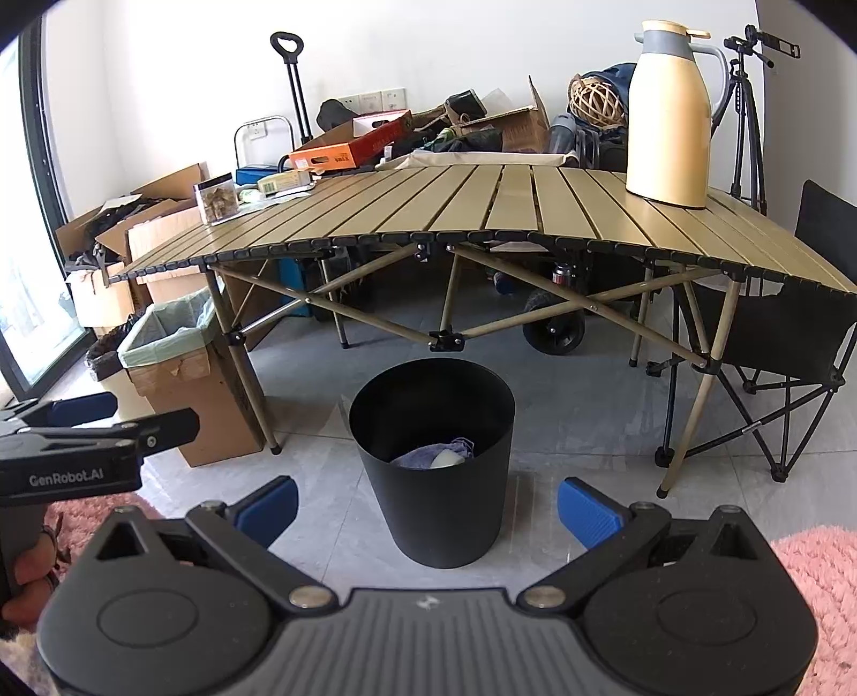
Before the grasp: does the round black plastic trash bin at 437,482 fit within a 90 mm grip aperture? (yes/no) No
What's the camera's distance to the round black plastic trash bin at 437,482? 45.6 cm
